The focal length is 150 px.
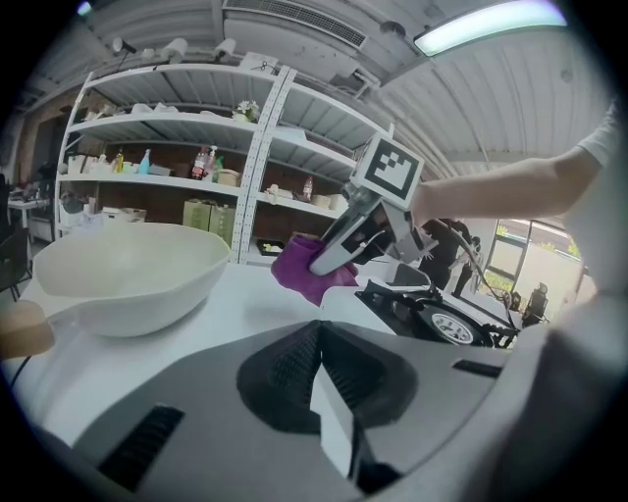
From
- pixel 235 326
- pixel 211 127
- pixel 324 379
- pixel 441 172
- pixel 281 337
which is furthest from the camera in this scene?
pixel 441 172

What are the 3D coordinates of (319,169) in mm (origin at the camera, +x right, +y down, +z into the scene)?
(28, -832, 1400)

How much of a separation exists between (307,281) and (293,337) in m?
0.121

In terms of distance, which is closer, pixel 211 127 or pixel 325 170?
pixel 211 127

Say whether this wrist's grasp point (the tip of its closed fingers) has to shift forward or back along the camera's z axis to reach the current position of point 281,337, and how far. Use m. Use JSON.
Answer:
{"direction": "back", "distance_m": 0.032}

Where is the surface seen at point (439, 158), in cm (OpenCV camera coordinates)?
(208.9, -157.9, 185.6)

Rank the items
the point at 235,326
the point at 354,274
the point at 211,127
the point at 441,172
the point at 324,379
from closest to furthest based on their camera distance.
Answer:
the point at 324,379, the point at 235,326, the point at 354,274, the point at 211,127, the point at 441,172

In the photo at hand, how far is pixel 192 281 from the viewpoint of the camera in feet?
0.388

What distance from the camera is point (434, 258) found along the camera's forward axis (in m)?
1.551

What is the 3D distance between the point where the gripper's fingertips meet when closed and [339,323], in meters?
0.010

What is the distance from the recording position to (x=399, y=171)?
134 mm

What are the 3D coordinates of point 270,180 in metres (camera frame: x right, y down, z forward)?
(-0.483, -0.731, 1.431)

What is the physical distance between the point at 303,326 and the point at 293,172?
5.519 feet

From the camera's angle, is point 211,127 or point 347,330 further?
point 211,127

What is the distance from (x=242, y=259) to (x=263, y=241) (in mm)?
315

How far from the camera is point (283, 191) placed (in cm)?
101.8

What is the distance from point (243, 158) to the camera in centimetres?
126.9

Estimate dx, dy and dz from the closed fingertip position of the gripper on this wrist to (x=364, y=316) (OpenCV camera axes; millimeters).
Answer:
(46, 21, 46)

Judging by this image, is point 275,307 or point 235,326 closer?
point 235,326

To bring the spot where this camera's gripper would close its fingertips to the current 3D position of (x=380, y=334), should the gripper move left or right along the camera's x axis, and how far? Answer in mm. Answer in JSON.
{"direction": "right", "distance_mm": 30}

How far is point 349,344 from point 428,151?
9.934 ft

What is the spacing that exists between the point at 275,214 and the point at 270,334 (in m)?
1.596

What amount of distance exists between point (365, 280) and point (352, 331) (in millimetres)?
444

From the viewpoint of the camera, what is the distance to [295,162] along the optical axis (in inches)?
52.01

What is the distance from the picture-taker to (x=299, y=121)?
3.908 ft

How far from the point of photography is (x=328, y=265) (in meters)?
0.189

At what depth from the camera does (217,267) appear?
0.542ft
